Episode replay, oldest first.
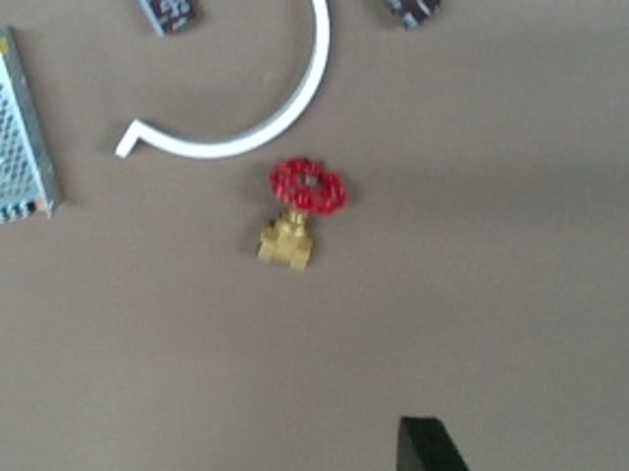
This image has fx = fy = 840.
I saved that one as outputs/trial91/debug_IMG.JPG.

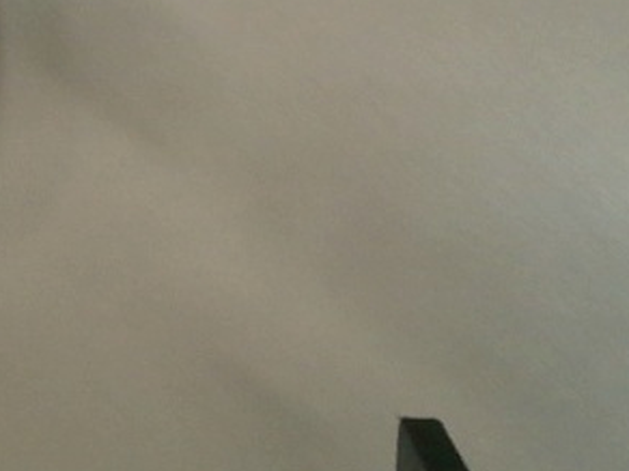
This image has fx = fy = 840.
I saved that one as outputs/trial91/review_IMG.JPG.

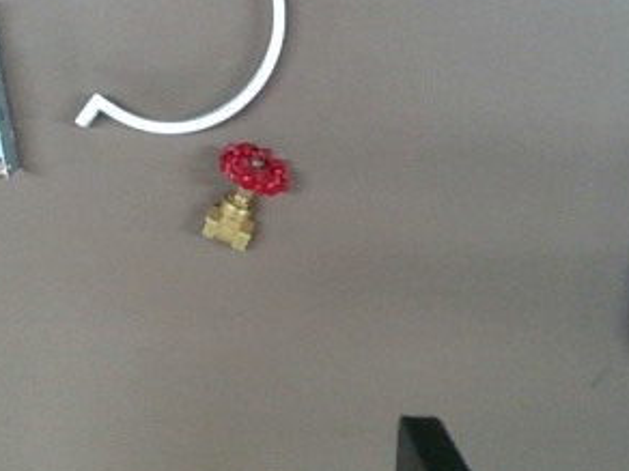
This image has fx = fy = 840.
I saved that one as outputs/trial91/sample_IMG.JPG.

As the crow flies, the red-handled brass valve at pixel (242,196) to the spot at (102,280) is 0.13 m.
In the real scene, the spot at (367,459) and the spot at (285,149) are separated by 0.26 m, point to point.
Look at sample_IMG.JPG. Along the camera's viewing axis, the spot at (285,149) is 0.61 m out.
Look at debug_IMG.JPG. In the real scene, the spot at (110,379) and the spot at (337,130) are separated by 0.25 m, point to point.
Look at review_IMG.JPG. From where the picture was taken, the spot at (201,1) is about 0.26 m away.
